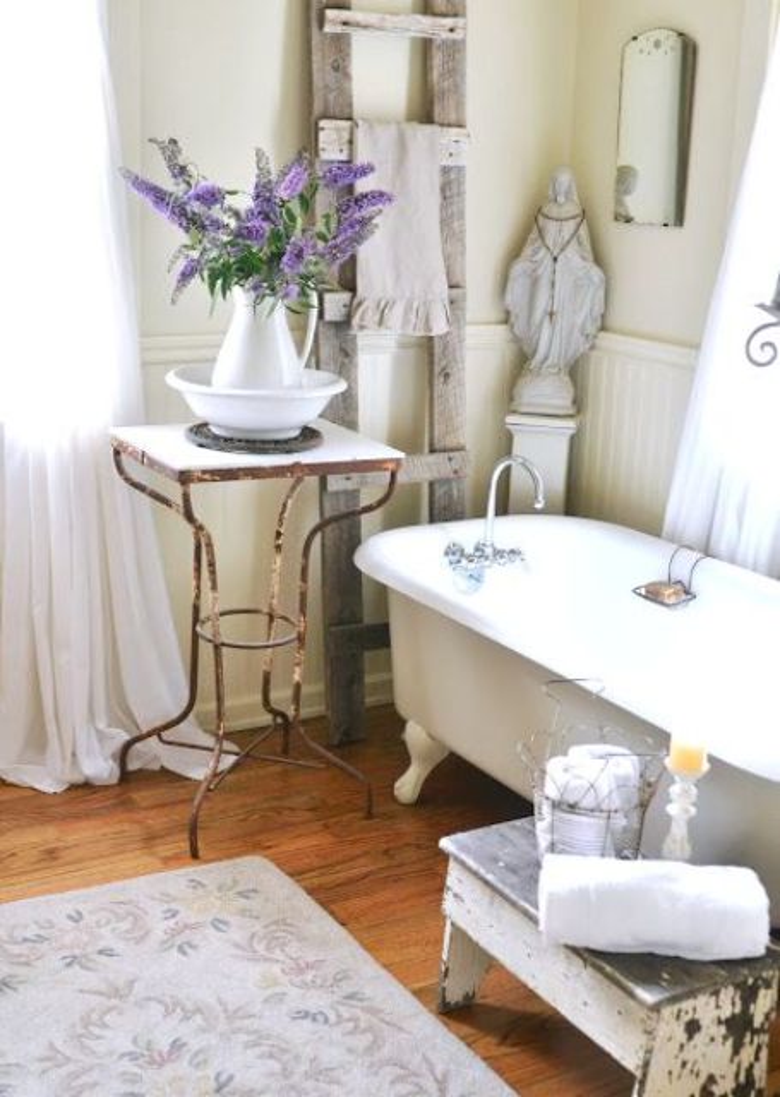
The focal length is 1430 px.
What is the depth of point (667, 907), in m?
2.168
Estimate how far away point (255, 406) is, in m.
3.117
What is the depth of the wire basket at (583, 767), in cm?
236.7
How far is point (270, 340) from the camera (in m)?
3.111
